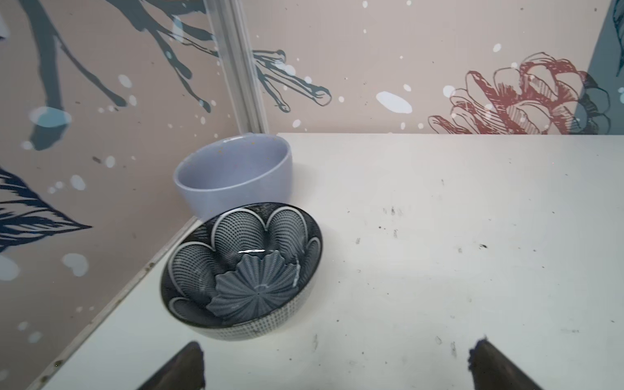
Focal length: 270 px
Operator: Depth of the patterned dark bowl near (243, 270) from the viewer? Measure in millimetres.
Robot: Around 246 millimeters
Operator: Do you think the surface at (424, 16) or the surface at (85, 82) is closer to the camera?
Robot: The surface at (85, 82)
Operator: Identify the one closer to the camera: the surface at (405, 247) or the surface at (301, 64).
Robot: The surface at (405, 247)
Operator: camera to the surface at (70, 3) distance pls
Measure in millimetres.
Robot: Around 285 millimeters
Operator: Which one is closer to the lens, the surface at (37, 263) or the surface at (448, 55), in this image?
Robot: The surface at (37, 263)
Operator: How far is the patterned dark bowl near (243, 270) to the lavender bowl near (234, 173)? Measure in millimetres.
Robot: Around 137 millimeters
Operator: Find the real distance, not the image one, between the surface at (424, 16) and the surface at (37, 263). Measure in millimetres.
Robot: Around 532 millimeters
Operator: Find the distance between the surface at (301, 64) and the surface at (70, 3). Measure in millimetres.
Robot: Around 298 millimeters
